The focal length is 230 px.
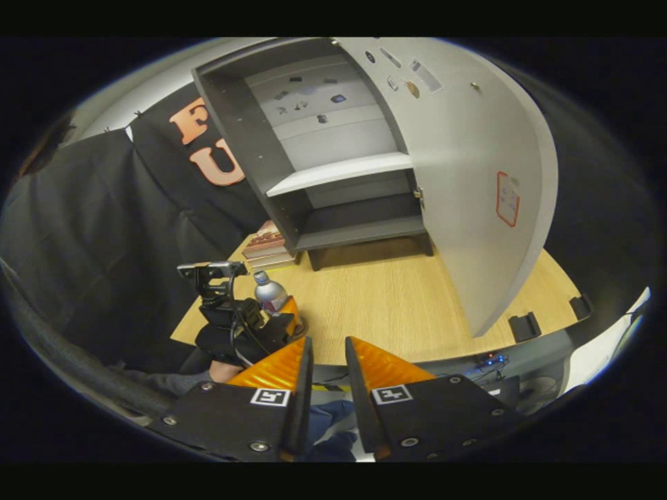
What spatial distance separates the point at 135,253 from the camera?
3.308 ft

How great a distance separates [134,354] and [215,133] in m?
1.53

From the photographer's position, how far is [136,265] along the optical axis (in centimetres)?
104.1

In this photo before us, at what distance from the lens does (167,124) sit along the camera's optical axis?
2.860 ft

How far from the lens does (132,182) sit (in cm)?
82.0

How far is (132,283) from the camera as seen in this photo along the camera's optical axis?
3.323 ft

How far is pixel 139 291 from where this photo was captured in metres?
1.04

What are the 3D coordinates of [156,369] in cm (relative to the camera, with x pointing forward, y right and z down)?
(90.9, -110.6, 82.2)

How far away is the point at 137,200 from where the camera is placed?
879 mm

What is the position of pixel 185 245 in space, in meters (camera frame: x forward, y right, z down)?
(1.128, -0.848, -0.052)

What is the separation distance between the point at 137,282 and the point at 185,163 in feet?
2.98

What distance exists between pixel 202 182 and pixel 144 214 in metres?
0.41

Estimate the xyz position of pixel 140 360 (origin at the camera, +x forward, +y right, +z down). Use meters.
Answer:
(0.833, -1.161, 0.728)

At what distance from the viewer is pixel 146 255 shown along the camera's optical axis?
104.7 cm

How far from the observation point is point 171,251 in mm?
1109
